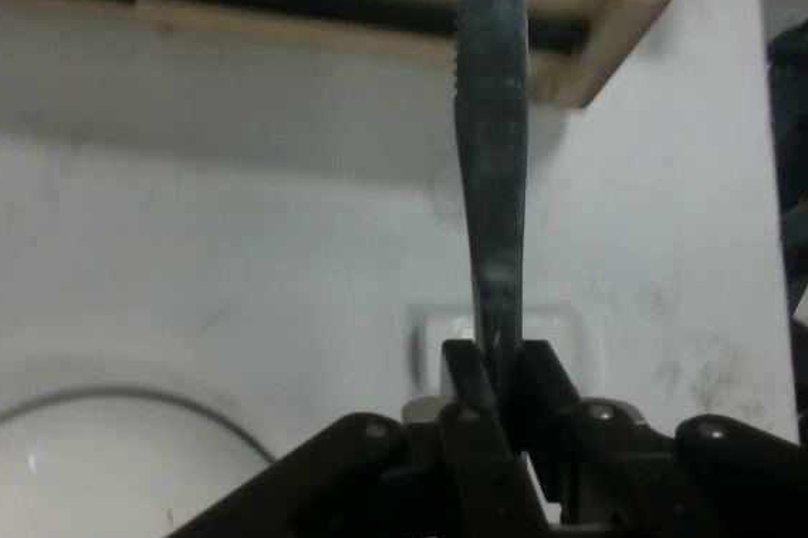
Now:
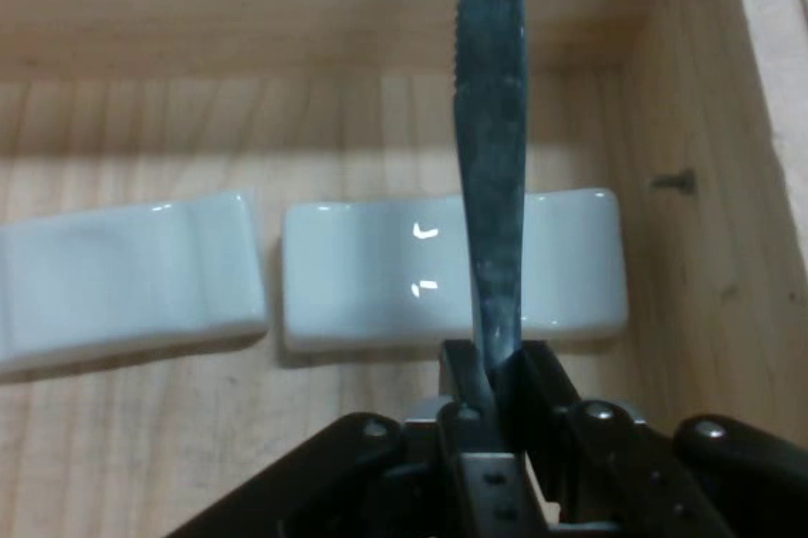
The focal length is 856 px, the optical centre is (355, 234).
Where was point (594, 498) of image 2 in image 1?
on the gripper
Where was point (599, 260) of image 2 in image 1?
out of view
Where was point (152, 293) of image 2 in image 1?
out of view
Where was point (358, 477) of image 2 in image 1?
on the gripper
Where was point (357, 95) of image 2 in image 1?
out of view
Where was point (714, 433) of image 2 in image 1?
on the gripper
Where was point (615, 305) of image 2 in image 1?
out of view
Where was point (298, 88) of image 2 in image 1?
out of view
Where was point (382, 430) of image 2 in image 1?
on the gripper
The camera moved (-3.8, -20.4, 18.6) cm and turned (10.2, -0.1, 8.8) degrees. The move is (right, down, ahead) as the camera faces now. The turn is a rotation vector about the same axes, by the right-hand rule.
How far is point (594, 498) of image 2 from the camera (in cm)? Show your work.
Match in image 1: it moves with the camera, so can't triangulate
Depth ≈ 12.2 cm
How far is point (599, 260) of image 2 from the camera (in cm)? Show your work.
Match in image 1: out of view, so can't triangulate
Depth ≈ 25.5 cm
